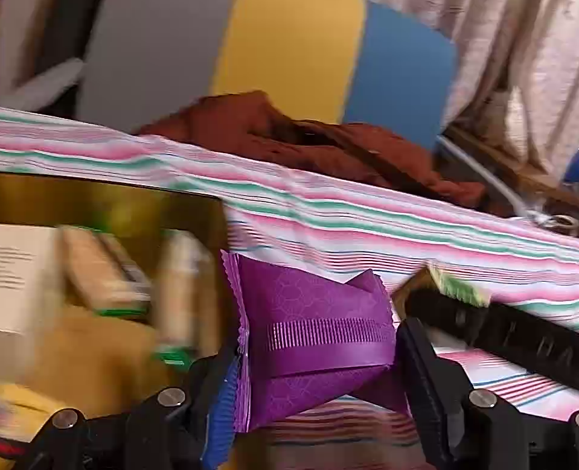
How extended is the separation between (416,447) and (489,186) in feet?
3.037

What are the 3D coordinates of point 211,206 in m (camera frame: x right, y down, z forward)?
(-0.064, -0.023, 0.299)

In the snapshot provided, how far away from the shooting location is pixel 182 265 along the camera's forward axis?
232 mm

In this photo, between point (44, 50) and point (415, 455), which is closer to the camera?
point (415, 455)

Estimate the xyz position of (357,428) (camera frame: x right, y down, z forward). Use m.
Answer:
(0.040, 0.121, 0.206)

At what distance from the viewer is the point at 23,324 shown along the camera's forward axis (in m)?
0.148

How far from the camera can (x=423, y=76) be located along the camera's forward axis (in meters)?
1.074

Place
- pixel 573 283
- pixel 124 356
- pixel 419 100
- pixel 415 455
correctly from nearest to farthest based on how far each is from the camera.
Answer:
pixel 124 356 → pixel 415 455 → pixel 573 283 → pixel 419 100

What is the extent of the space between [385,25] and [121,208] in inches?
40.82

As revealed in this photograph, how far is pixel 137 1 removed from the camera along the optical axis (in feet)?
2.638

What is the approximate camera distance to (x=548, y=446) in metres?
0.057

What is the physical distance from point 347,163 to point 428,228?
225mm

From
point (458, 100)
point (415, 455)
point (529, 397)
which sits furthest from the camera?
point (458, 100)

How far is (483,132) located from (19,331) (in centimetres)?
160.9

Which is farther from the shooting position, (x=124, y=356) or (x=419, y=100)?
(x=419, y=100)

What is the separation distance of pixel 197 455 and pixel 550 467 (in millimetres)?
78

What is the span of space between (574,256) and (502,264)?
32.5 cm

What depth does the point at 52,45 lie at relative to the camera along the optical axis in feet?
2.746

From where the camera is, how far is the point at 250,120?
0.643 meters

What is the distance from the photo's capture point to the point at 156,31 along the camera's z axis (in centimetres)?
84.5

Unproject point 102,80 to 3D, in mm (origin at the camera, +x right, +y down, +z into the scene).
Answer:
(-519, -413, 861)

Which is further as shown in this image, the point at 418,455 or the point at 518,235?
the point at 518,235

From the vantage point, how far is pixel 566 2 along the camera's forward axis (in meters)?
1.015
